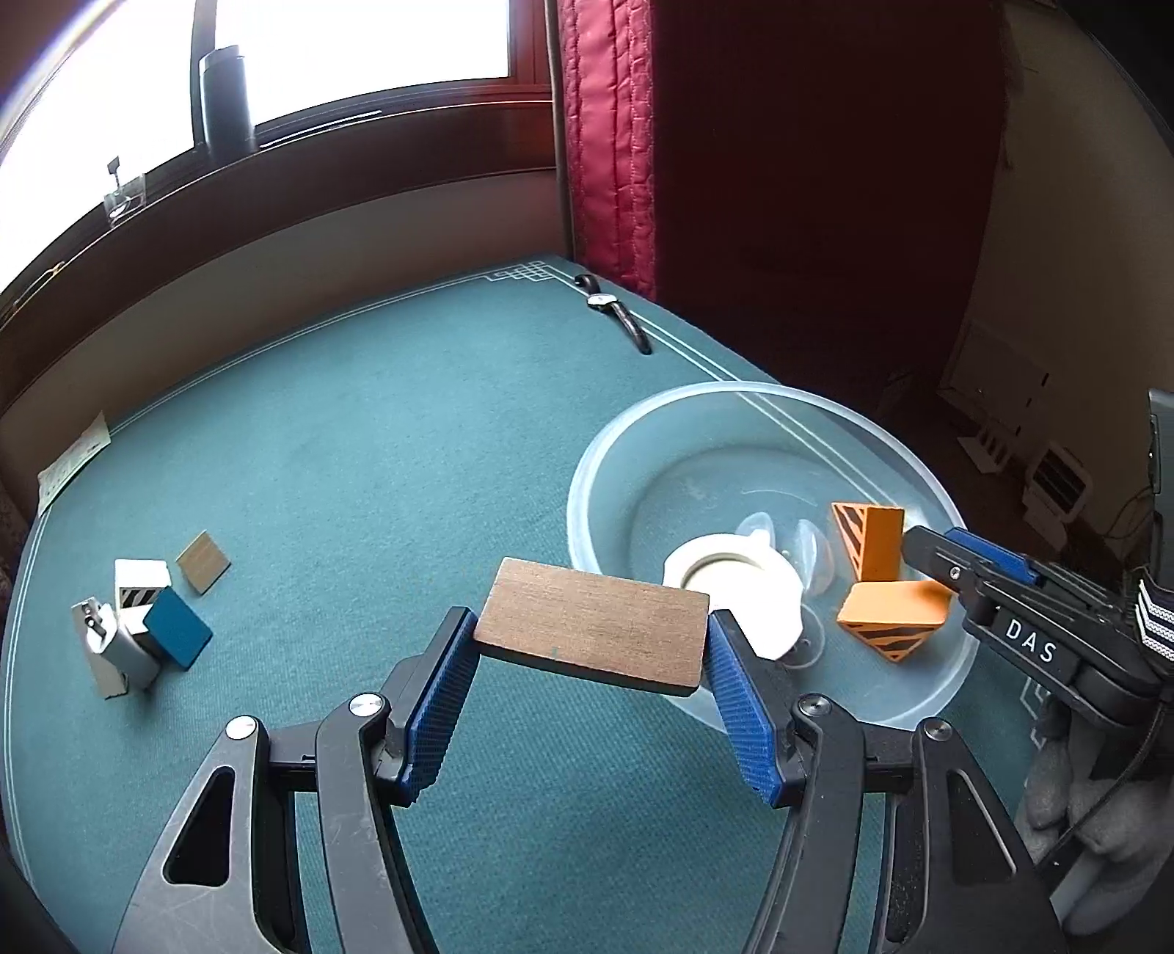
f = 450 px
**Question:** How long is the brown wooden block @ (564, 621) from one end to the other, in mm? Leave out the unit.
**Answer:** 58

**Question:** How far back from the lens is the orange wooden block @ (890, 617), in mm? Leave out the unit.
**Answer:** 169

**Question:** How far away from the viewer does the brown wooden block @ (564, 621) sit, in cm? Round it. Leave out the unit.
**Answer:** 11

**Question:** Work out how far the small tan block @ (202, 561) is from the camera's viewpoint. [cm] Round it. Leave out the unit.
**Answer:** 20

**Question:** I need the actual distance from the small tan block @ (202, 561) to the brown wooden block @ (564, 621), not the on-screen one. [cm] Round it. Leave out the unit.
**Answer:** 24

